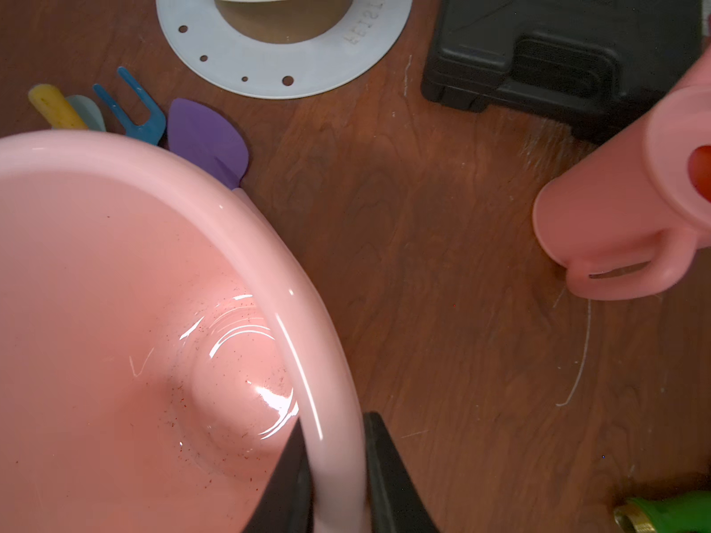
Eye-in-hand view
is the spot at (206, 361) further away than 20 in from cam nope
What is the distance between the camera and the spot at (146, 71) (inches)? No need to be exact. Use a full sentence. Measured from the camera, the spot at (146, 71) is 13 in away.
Depth of the spot at (292, 173) from the viewer (inches)? No need to be exact. Use a full sentence. Looking through the camera, the spot at (292, 173) is about 12 in away.
What distance is the spot at (677, 364) from the camera at (inches)? No need to be exact. Use a full sentence. Measured from the camera, the spot at (677, 364) is 11 in away.
Tell me the distance from the viewpoint to the spot at (234, 159). Use inches. No need to be exact. Use a full sentence. The spot at (234, 159) appears at a camera distance of 12 in.
